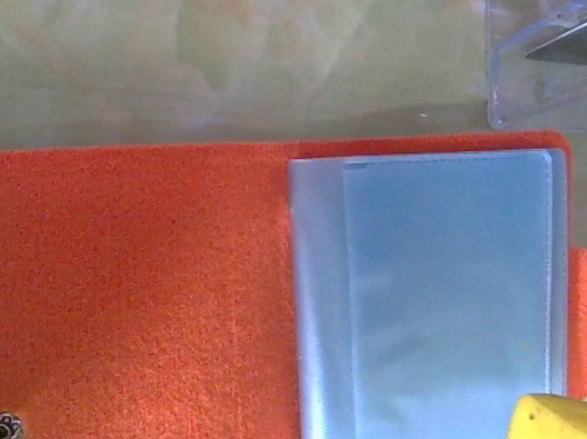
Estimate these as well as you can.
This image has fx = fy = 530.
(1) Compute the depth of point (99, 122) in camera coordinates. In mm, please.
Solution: 102 mm
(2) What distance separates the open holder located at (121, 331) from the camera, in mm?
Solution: 100 mm
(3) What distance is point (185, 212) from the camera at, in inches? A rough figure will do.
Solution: 4 in
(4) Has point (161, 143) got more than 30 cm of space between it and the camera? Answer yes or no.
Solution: No
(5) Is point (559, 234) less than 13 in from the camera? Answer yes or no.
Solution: Yes
